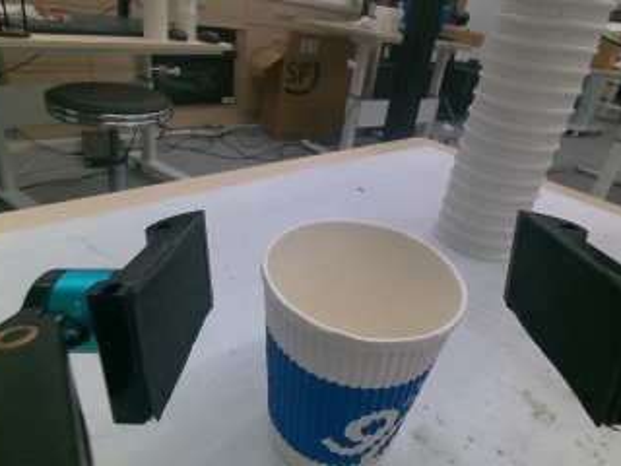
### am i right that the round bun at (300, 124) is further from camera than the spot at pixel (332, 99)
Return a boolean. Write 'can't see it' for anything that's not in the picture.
can't see it

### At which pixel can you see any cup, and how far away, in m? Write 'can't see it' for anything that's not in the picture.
(361, 340), 0.13 metres

